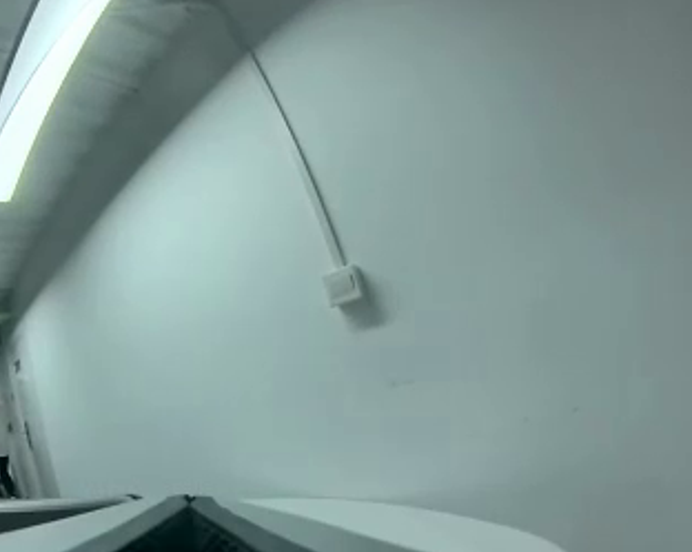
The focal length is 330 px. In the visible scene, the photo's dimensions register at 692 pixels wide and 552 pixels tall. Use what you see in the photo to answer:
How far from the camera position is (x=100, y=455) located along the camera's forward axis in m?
1.453

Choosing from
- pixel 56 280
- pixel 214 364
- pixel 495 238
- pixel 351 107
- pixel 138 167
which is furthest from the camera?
pixel 56 280

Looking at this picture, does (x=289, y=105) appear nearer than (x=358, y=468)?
No

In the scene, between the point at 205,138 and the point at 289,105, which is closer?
the point at 289,105

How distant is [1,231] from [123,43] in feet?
5.559

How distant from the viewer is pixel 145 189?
50.18 inches

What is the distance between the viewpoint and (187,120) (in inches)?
46.19

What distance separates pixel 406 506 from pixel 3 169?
1859 mm

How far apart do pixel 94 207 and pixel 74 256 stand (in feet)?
1.276

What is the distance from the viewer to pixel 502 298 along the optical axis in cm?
78.3

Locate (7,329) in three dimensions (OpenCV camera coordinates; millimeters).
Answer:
(-3539, 450, 2319)

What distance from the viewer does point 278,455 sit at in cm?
97.4

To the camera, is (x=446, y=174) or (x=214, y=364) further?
(x=214, y=364)

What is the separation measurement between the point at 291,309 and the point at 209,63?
38.55 inches

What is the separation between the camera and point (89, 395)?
59.16 inches

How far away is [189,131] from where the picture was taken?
1171 mm

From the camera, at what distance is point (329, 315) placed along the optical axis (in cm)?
93.6

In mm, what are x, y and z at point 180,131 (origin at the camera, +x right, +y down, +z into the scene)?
(-596, -596, 1187)

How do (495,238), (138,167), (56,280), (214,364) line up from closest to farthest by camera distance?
(495,238) → (214,364) → (138,167) → (56,280)

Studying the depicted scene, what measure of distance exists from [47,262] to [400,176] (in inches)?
93.21

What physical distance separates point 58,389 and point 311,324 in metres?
2.186

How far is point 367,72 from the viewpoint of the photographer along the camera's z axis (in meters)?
0.907

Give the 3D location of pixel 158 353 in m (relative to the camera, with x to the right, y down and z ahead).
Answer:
(-0.768, 0.318, 1.225)
